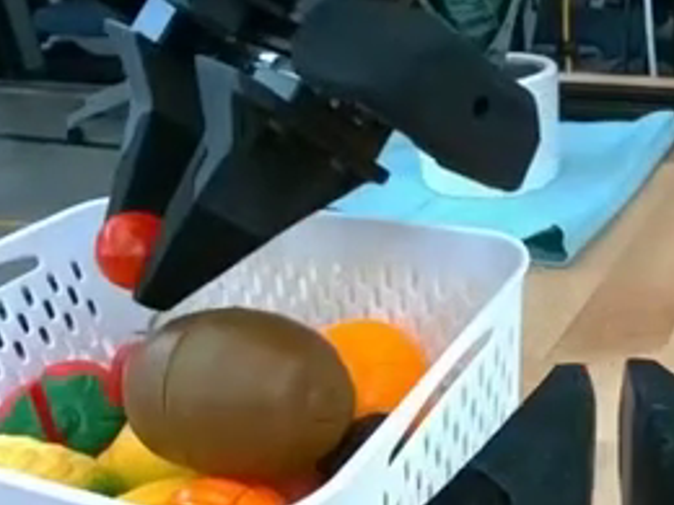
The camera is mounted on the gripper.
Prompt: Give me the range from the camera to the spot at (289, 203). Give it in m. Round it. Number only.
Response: 0.26

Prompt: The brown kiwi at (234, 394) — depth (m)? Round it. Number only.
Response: 0.23

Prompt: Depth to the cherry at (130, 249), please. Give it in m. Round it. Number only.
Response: 0.27

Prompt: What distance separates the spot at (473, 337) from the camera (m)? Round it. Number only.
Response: 0.22

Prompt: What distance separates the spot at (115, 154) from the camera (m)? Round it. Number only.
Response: 3.66

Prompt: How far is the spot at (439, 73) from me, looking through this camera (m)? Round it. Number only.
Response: 0.21

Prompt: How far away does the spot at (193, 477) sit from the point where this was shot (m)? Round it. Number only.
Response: 0.25

